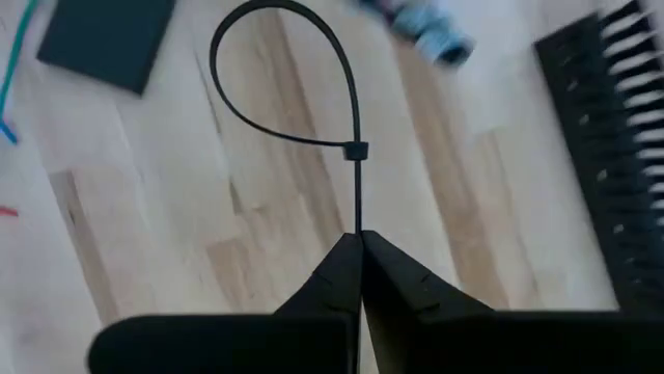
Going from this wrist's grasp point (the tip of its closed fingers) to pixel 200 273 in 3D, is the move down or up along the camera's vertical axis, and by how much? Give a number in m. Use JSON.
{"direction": "down", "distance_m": 0.031}

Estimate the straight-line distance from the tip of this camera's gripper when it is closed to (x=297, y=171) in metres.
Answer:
0.113

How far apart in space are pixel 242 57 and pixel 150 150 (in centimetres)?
7.7

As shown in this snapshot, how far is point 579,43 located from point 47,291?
0.363m

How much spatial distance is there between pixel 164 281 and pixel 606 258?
0.325 metres

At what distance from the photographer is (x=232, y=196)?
0.203m

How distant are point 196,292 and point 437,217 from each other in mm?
164

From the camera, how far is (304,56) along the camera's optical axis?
214 millimetres

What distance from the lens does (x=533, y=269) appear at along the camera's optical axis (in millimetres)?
257

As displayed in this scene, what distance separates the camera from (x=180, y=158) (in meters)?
0.196

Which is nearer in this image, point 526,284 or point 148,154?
point 148,154

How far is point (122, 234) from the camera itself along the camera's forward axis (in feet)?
0.617

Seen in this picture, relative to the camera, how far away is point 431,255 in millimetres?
235

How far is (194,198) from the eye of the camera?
197 mm

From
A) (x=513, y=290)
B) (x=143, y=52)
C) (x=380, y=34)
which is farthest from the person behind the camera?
(x=513, y=290)

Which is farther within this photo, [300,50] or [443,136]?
[443,136]

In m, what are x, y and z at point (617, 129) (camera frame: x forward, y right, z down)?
(0.227, 0.193, -0.041)

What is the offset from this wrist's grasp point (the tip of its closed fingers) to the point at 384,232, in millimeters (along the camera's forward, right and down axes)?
(117, 24, 9)

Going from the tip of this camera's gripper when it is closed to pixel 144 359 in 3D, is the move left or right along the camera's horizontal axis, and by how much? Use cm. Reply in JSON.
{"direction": "left", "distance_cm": 3.1}

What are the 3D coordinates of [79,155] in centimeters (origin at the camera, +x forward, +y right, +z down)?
(18.3, -14.0, -1.9)

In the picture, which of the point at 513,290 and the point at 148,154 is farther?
the point at 513,290

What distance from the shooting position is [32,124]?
17.8cm

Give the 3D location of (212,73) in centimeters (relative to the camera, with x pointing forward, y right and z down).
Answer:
(20.1, -7.3, -7.0)

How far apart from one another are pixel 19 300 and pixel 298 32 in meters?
0.217

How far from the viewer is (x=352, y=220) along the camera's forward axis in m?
0.221

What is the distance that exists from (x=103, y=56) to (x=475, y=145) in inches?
9.58

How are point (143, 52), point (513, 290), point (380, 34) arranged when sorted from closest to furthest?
1. point (143, 52)
2. point (380, 34)
3. point (513, 290)
